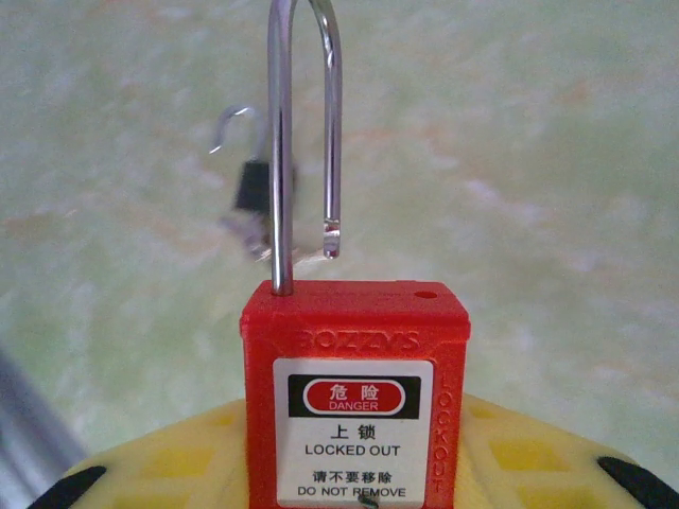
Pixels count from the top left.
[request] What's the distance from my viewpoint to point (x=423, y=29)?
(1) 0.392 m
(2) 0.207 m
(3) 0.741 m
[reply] 2
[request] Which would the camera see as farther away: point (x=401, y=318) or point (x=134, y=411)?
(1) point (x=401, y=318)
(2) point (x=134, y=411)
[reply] 2
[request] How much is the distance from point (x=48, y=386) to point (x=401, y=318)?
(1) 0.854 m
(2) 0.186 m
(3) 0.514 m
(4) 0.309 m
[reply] 4
